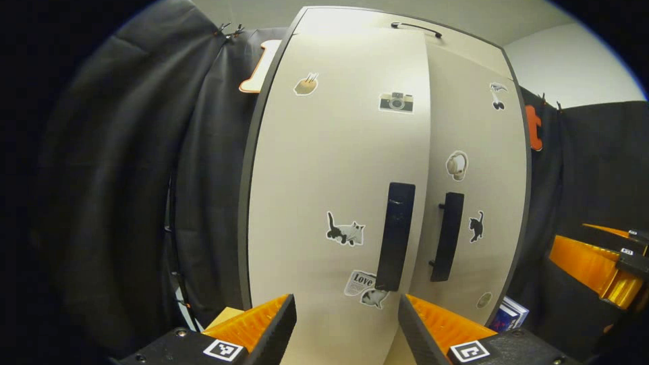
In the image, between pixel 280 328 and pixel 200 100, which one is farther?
pixel 200 100

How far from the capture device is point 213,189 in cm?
69.5

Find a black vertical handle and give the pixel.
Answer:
[394,235]

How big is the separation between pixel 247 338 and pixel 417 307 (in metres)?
0.104

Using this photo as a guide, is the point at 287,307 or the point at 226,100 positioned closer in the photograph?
the point at 287,307

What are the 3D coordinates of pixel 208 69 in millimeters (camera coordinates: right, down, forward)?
(-514, -564, 715)

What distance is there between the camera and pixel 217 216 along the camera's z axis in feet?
2.266

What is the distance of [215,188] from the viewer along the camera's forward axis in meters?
0.696

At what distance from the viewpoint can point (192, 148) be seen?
2.223 ft

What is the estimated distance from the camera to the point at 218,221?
2.265 feet

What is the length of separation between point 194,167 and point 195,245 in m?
0.315

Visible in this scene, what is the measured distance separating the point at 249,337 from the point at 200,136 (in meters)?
0.798

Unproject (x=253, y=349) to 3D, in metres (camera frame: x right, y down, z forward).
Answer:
(-0.036, 0.083, 0.066)

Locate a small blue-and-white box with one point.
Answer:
[511,314]

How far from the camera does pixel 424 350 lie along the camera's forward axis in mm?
63

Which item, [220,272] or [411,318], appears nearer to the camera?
[411,318]

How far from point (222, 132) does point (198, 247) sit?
478 mm

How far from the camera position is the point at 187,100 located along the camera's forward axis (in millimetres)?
640

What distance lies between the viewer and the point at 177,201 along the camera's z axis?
2.118 feet
